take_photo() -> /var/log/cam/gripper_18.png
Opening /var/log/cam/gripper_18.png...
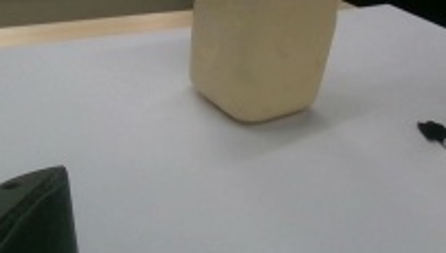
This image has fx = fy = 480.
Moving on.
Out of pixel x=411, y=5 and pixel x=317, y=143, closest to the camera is pixel x=317, y=143.
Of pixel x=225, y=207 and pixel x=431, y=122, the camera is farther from pixel x=431, y=122.
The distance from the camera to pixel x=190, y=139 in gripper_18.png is 322 millimeters.
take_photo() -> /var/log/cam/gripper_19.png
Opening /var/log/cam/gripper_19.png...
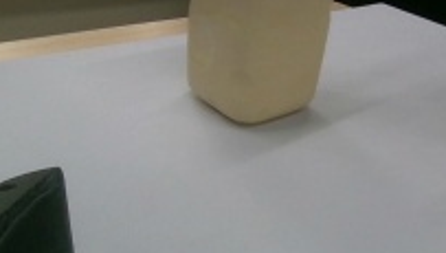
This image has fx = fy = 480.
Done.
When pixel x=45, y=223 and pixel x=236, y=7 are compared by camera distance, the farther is pixel x=236, y=7.
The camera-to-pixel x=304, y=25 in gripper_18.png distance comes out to 315 millimeters.
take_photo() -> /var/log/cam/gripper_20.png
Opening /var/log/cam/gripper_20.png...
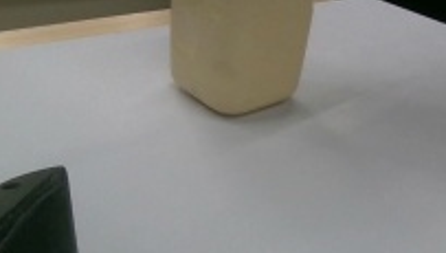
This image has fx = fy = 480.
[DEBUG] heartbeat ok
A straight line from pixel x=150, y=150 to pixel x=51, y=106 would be 87 millimeters long.
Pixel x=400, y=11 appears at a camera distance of 647 millimeters.
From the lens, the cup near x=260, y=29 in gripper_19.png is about 307 millimeters away.
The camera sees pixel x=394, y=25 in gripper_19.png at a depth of 611 millimeters.
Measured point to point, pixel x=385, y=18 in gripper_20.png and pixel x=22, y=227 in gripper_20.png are 611 millimeters apart.
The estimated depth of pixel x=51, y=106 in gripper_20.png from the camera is 344 millimeters.
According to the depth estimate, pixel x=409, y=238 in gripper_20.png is 253 millimeters from the camera.
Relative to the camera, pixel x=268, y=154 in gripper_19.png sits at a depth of 320 millimeters.
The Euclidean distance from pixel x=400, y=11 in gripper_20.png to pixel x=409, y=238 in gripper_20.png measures 472 millimeters.
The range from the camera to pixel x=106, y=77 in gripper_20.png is 390 millimeters.
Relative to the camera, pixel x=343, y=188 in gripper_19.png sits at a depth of 293 millimeters.
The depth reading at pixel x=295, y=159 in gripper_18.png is 316 millimeters.
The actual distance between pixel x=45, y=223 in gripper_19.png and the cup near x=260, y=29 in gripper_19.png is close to 246 millimeters.
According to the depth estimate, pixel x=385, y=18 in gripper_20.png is 613 millimeters from the camera.
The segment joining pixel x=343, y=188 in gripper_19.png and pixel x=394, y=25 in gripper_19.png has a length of 389 millimeters.
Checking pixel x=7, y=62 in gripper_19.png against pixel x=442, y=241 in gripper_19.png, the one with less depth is pixel x=442, y=241 in gripper_19.png.
